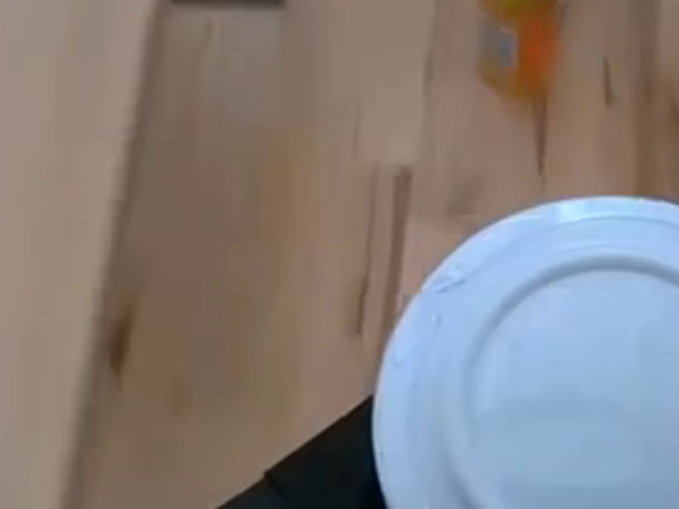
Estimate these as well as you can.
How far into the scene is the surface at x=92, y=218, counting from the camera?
0.286 m.
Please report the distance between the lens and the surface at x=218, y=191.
0.450 m.
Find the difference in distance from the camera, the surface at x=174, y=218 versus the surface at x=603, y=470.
0.381 m.
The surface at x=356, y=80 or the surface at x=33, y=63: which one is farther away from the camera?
The surface at x=356, y=80.
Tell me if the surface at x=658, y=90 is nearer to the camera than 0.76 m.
Yes.
